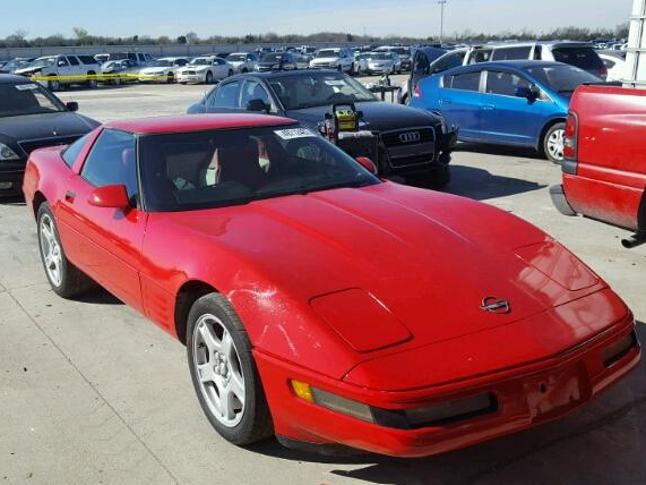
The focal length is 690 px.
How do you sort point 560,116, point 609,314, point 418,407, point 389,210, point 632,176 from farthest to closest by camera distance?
point 560,116, point 632,176, point 389,210, point 609,314, point 418,407

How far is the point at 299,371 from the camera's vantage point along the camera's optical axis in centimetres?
261

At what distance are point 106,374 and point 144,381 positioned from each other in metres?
0.25

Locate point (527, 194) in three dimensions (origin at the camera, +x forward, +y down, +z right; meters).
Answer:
(8.23, -0.57, 2.44)

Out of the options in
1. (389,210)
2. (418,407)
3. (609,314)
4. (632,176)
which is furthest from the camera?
(632,176)

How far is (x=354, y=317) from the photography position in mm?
2694

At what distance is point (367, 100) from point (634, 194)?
500 cm

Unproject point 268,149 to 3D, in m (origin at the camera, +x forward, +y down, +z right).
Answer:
(4.22, -0.57, -0.33)

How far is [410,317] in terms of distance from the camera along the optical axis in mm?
2719

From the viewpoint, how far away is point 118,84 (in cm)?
3749

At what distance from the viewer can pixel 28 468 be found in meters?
3.03

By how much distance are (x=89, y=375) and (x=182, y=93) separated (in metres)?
26.3

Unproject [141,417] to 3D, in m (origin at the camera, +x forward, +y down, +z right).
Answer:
(3.43, 0.87, -0.90)

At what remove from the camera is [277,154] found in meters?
4.24

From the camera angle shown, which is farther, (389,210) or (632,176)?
(632,176)

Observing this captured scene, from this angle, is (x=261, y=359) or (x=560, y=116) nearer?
(x=261, y=359)

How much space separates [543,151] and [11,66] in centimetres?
3429

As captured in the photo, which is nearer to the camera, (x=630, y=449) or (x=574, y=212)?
(x=630, y=449)

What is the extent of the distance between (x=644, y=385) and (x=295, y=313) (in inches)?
79.0

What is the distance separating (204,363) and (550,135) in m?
8.01

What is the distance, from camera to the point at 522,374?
2525 mm

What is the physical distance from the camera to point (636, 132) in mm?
4464

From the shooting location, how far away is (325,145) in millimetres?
4483
